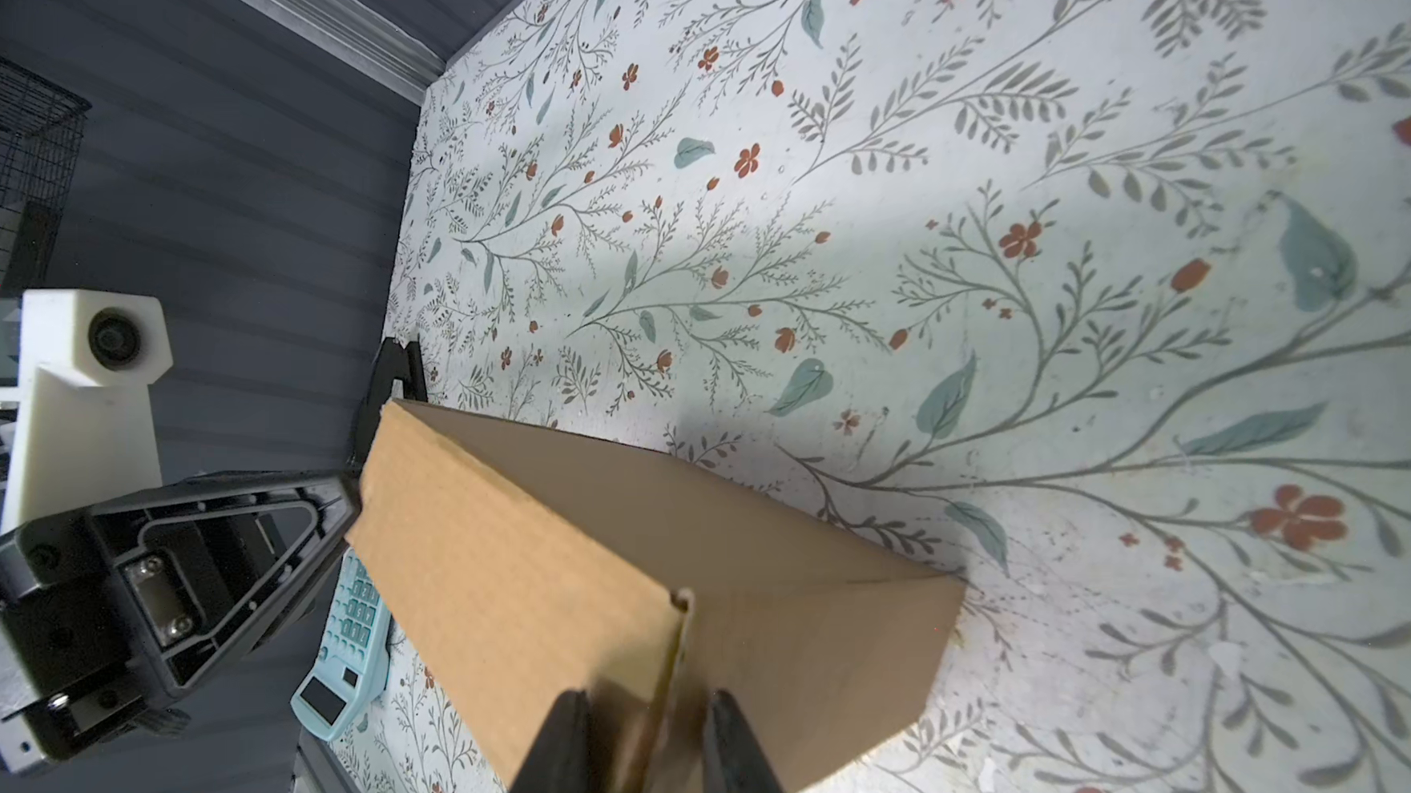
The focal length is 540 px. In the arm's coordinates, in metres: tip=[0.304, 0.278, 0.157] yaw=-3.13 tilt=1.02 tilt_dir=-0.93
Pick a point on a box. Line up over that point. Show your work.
Box: at (566, 560)
Spot straight below the gripper: (640, 721)
Offset right in the picture ≈ -0.015 m
Offset up in the picture ≈ 0.025 m
Picture right, in the arm's axes = (cos(yaw), sin(yaw)) = (cos(-3.13), sin(-3.13)) = (-1.000, -0.012)
Picture up, in the arm's axes = (-sin(yaw), cos(yaw)) = (0.012, -1.000)
Move = offset right · picture right + offset up · picture up = -0.015 · (-1.000, -0.012) + 0.025 · (0.012, -1.000) = (0.015, -0.025) m
Target = tip + move = (0.304, 0.278) + (0.015, -0.025) = (0.319, 0.253) m
Distance to move = √(0.015² + (-0.025)²) = 0.029 m
Lined up to begin with (within 0.02 m)? 0.029 ≥ 0.02, so no
